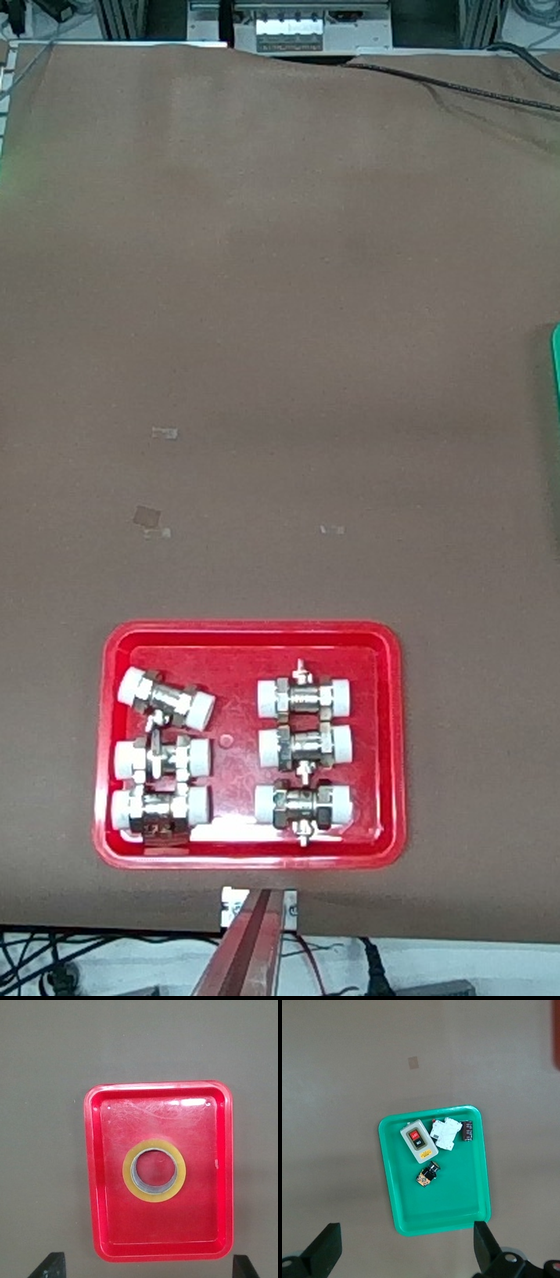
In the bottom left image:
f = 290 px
[request] Estimate how far the tray near (117, 1223) sits to the left or right of the gripper tips. Reply in plain English.
[reply] Lining my fingers up with the tray near (117, 1223) takes a sideways move of 9.0 centimeters left.
[request] Estimate how far from the lens the tray near (117, 1223) is. Reply in plain English.
[reply] The distance from the camera to the tray near (117, 1223) comes out to 56.1 centimeters.
